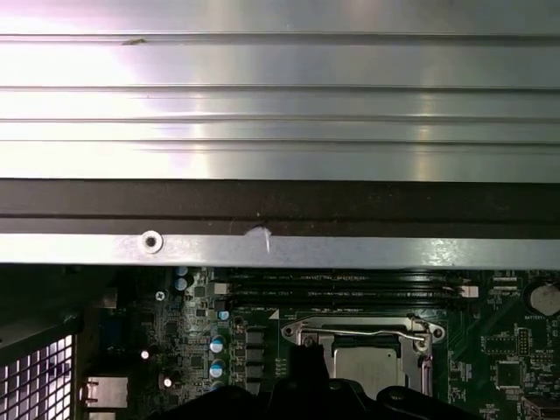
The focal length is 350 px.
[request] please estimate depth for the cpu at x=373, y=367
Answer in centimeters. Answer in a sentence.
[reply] From the lens, the cpu at x=373, y=367 is about 21.0 cm away.
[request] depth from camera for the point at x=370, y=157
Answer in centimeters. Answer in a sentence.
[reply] Looking through the camera, the point at x=370, y=157 is about 25.1 cm away.
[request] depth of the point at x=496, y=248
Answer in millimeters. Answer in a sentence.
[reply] Seen from the camera, the point at x=496, y=248 lies at a depth of 73 mm.
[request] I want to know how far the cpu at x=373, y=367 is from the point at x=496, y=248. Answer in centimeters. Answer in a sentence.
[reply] Taking depth into account, the cpu at x=373, y=367 and the point at x=496, y=248 are 16.2 cm apart.
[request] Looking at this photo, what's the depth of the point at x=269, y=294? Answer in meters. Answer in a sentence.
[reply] The point at x=269, y=294 sits 0.219 m from the camera.
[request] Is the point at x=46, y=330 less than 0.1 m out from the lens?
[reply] no
